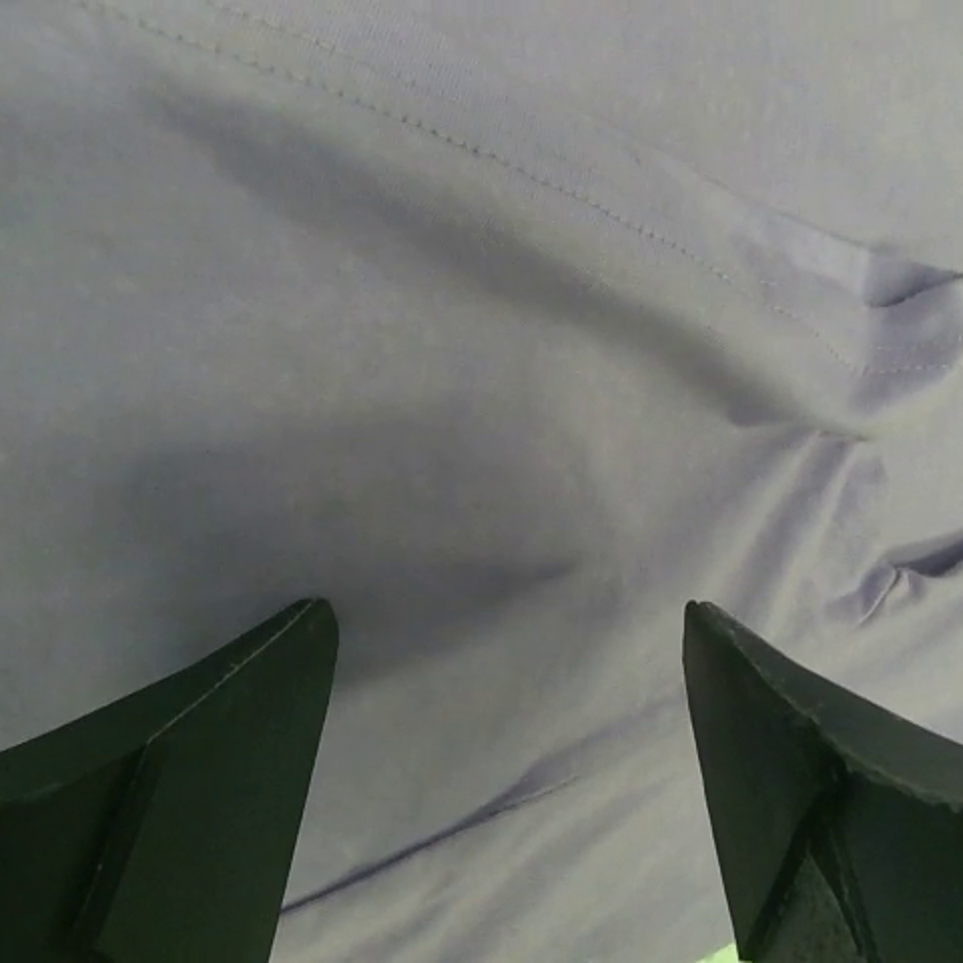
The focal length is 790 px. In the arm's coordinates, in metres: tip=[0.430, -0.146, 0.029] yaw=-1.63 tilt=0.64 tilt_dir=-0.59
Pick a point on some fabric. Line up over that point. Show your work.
Fabric: pixel (510, 330)
Spot straight below the gripper: (478, 581)
Gap right in the image ≈ 0.007 m
Gap up in the image ≈ 0.052 m
Image right, in the arm's axes = (cos(yaw), sin(yaw)) = (cos(-1.63), sin(-1.63)) = (-0.059, -0.998)
Image up, in the arm's axes = (-sin(yaw), cos(yaw)) = (0.998, -0.059)
Move = gap right · image right + gap up · image up = 0.007 · (-0.059, -0.998) + 0.052 · (0.998, -0.059) = (0.051, -0.010) m
Target = tip + move = (0.430, -0.146) + (0.051, -0.010) = (0.481, -0.156) m
Length of the move = √(0.051² + (-0.010)²) = 0.052 m
Lined up before the move (within 0.02 m)? 0.052 ≥ 0.02, so no
